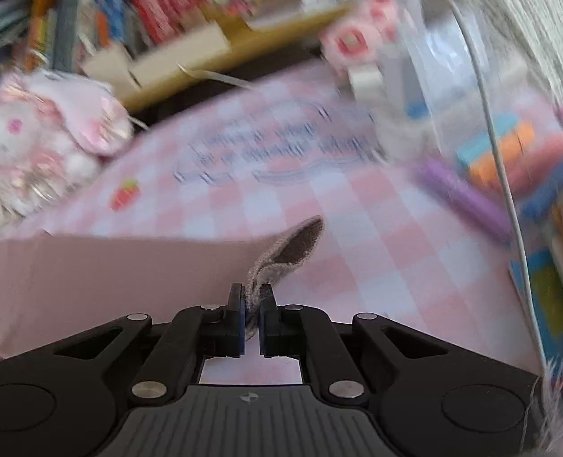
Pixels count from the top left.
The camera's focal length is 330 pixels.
Operator: Which would the camera see as farther away: the spot at x=82, y=53 or the spot at x=308, y=441? Use a full sentence.
Robot: Checking the spot at x=82, y=53 against the spot at x=308, y=441, the farther from the camera turns out to be the spot at x=82, y=53.
Operator: Which would the camera see as farther away: the spot at x=448, y=191 or the spot at x=311, y=379? Use a full sentence.
Robot: Checking the spot at x=448, y=191 against the spot at x=311, y=379, the farther from the camera turns out to be the spot at x=448, y=191.
Operator: Which would the camera see as farther away: the spot at x=478, y=124 or the spot at x=5, y=34? Use a full sentence.
Robot: Checking the spot at x=478, y=124 against the spot at x=5, y=34, the farther from the camera turns out to be the spot at x=5, y=34.
Operator: How much distance separates the camera from the spot at x=92, y=199? No need to be exact. Use a full sentence.
Robot: In camera coordinates, the spot at x=92, y=199 has a depth of 334 millimetres.
